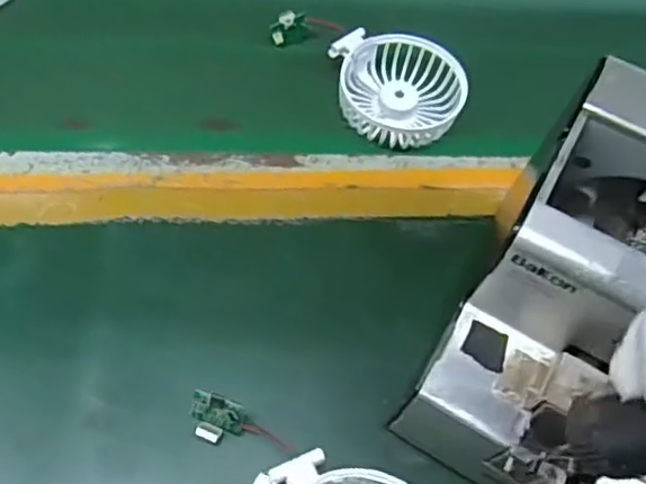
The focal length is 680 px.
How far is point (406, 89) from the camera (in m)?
0.486
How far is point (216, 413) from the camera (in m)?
0.370
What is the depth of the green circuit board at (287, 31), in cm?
53.3
